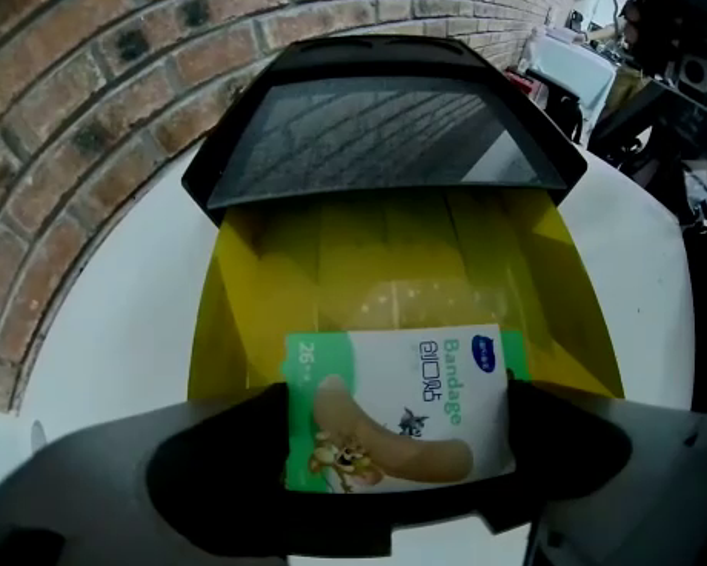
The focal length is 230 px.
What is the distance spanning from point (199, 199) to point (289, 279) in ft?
0.231

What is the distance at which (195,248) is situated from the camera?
0.185 m

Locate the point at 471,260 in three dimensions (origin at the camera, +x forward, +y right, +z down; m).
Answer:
(0.136, 0.075, -0.014)

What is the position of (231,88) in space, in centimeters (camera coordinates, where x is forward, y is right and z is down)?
(24.6, -17.6, -25.4)

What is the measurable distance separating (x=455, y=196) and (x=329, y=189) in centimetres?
9.8

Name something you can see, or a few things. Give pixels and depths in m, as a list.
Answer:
- yellow container (385,266): 0.144 m
- small package (397,405): 0.082 m

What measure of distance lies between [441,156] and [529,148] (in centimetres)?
6.1

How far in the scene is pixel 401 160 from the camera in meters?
0.116

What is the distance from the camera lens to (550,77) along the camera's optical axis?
498mm

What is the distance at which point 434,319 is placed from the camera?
127mm

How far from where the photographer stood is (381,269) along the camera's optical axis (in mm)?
144

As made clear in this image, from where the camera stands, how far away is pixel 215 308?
0.395 feet

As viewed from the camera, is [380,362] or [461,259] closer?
[380,362]

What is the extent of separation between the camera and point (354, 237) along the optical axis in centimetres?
15.6

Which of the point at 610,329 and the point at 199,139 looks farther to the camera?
the point at 199,139

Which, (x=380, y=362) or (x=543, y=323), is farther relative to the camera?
(x=543, y=323)

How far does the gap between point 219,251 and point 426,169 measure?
0.121 meters

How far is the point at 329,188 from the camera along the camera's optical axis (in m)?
0.115
